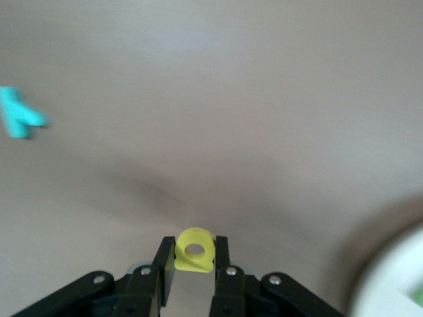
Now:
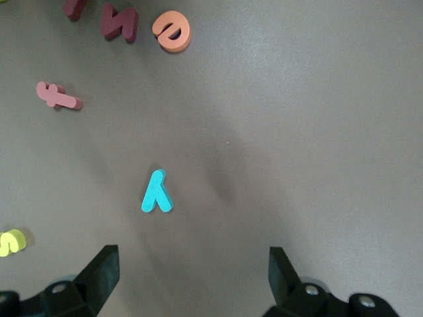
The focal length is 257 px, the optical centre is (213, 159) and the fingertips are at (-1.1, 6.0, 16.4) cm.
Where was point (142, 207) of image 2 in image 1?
[12, 134]
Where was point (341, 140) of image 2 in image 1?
out of view
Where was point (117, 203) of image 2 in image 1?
out of view
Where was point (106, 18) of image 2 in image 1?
out of view
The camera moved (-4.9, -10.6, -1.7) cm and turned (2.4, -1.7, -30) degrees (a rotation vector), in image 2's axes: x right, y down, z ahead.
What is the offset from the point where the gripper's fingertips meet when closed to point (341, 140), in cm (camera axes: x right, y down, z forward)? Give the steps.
Match in image 1: out of view, so can't triangulate
Depth ≈ 18.7 cm
Right of the camera = (x − centre x) × depth ÷ focal length = (341 − 213) × 18.7 ÷ 257 = 9.3 cm
Down from the camera = (y − centre y) × depth ÷ focal length = (140 − 159) × 18.7 ÷ 257 = -1.4 cm
Offset = (right, down, depth) − fingertips = (9.3, -1.4, 18.7) − (-1.1, 6.0, 16.4) = (10.4, -7.4, 2.3) cm
Is that point where the fingertips would close? no
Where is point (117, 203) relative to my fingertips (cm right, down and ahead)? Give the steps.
Match in image 1: out of view, so can't triangulate
Depth ≈ 21.0 cm
Right of the camera = (x − centre x) × depth ÷ focal length = (117 − 213) × 21.0 ÷ 257 = -7.8 cm
Down from the camera = (y − centre y) × depth ÷ focal length = (203 − 159) × 21.0 ÷ 257 = 3.6 cm
Offset = (right, down, depth) − fingertips = (-7.8, 3.6, 21.0) − (-1.1, 6.0, 16.4) = (-6.7, -2.4, 4.6) cm
Is that point where the fingertips would close? no
